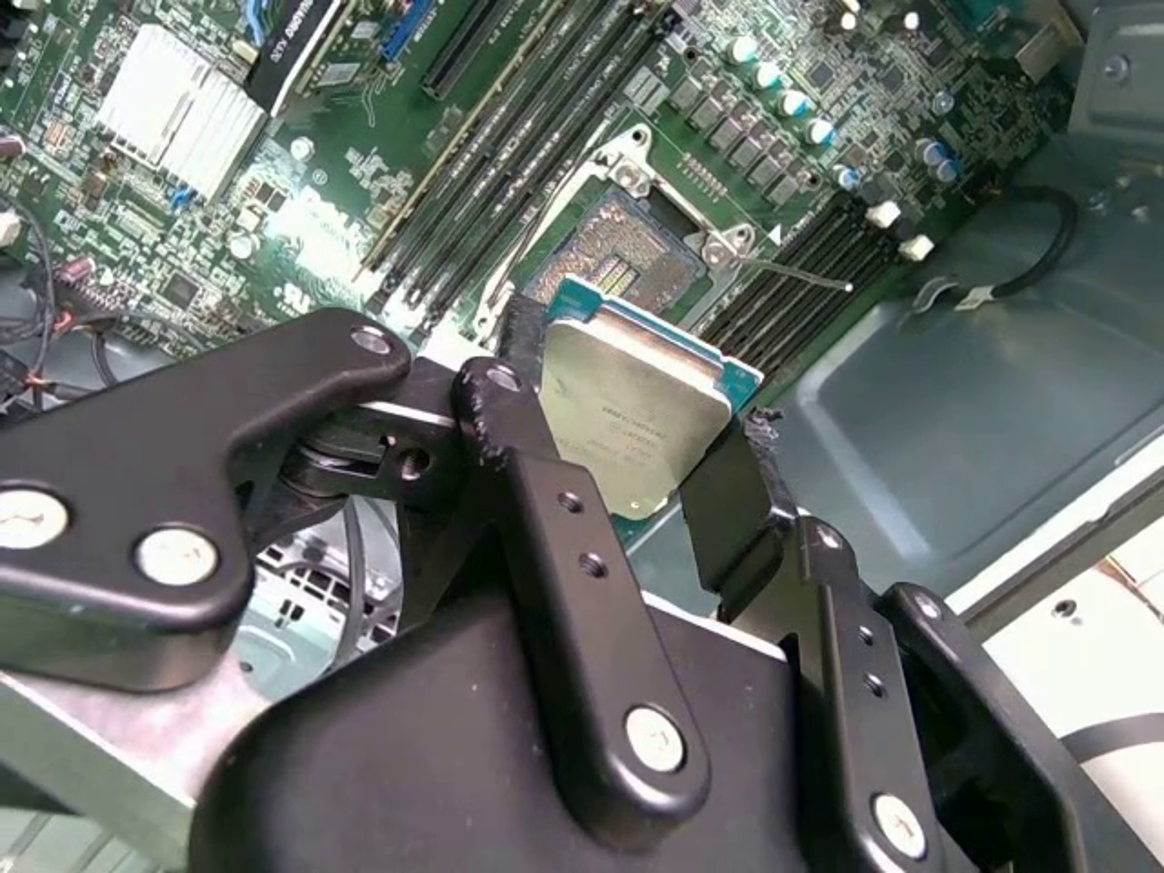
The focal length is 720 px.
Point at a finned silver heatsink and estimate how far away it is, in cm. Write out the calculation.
Location: (175, 113)
Opposite edges: (148, 164), (208, 63)
Span in the image = √((208 - 148)² + (164 - 63)²) = 117 px
True span ≈ 4.3 cm
Distance from the camera = focal length × true span / span in the image = 720 × 4.3 / 117 = 26.5 cm
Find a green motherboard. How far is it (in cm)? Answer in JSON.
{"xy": [237, 168], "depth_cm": 26.3}
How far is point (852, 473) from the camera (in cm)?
25.4
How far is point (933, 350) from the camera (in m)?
0.261
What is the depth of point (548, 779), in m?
0.061
